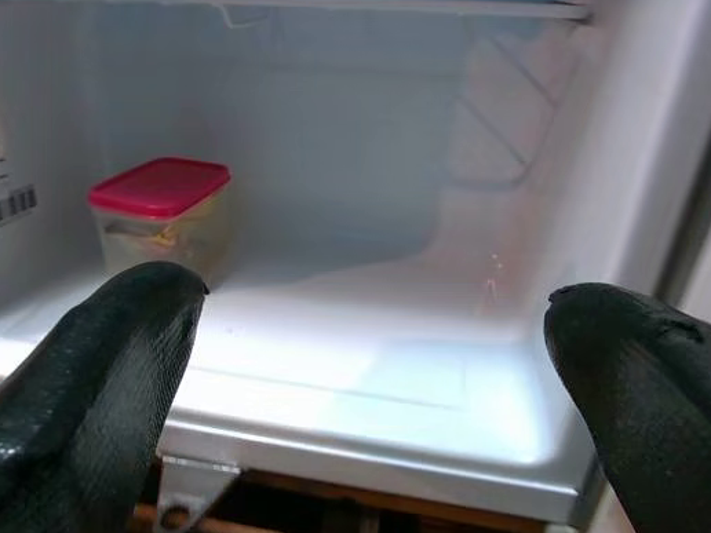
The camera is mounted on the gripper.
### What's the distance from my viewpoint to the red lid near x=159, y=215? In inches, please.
about 12.4in

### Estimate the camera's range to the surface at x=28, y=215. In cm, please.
about 34.9cm

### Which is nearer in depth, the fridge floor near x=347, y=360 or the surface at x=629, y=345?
the surface at x=629, y=345

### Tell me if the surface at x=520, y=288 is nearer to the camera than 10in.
no

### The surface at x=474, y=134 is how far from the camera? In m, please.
about 0.378m

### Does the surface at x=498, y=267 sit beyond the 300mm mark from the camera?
yes

